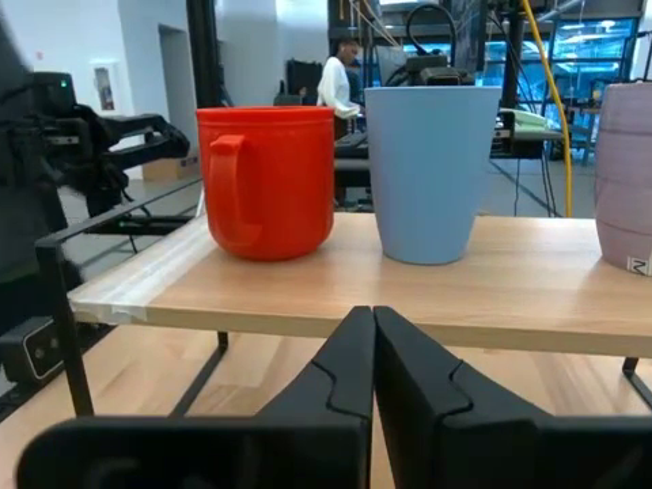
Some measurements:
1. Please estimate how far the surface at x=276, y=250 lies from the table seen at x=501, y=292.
13.2 cm
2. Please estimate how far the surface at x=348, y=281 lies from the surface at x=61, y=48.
522.1 cm
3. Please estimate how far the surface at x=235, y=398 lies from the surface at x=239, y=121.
25.1 cm
